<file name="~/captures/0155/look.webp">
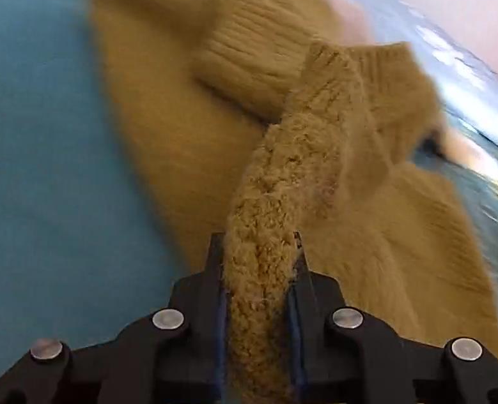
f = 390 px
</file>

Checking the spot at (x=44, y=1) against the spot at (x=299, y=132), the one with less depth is the spot at (x=299, y=132).
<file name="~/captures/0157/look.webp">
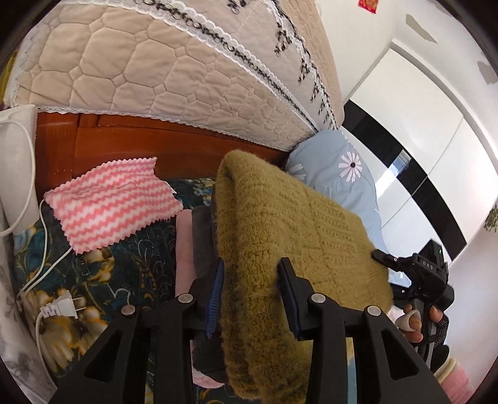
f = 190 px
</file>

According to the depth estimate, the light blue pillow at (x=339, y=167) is 28.4 in from the camera.
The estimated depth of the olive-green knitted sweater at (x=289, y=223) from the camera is 6.3 in.
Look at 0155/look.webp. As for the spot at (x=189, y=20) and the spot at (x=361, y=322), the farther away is the spot at (x=189, y=20).
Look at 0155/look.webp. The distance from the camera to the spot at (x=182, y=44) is 10.1 in.
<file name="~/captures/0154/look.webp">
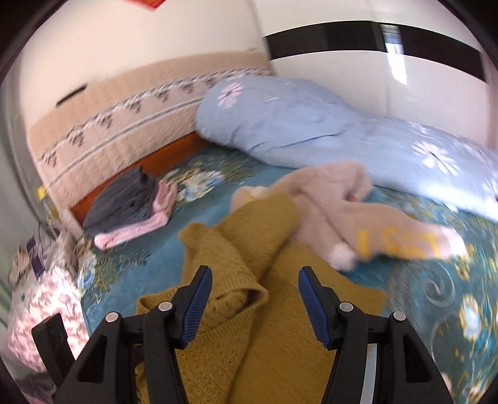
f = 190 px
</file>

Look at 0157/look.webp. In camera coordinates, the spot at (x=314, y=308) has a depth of 2.8 in.
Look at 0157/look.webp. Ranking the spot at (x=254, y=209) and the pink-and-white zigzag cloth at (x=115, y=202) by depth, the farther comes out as the pink-and-white zigzag cloth at (x=115, y=202).
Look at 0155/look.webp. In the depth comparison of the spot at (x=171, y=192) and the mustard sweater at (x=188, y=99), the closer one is the spot at (x=171, y=192).
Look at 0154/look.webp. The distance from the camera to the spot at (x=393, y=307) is 8.3 in.
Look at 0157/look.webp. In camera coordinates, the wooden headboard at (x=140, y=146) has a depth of 11.1 in.
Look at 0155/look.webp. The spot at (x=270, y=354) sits 3.7 in from the camera.
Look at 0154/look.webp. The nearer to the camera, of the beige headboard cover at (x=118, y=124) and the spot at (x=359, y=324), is the spot at (x=359, y=324).
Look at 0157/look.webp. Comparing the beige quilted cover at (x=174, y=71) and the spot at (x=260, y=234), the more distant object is the beige quilted cover at (x=174, y=71).
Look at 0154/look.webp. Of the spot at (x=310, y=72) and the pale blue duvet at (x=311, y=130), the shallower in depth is the pale blue duvet at (x=311, y=130).
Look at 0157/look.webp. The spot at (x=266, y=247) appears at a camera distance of 4.6 in.
